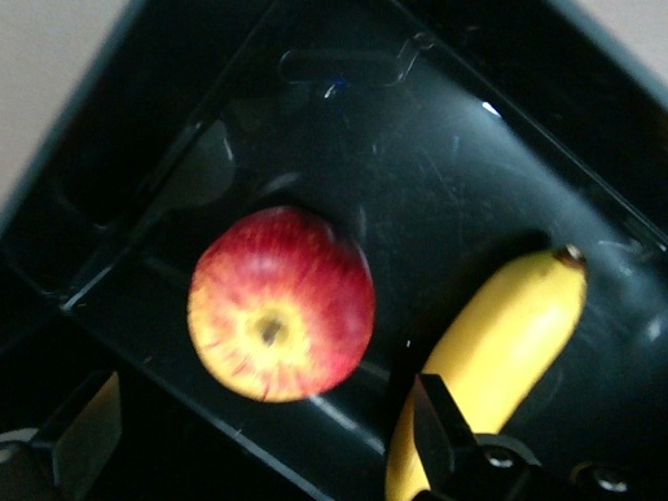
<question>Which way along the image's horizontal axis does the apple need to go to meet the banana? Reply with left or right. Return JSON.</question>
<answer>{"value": "right"}</answer>
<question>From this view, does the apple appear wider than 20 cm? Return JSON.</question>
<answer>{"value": false}</answer>
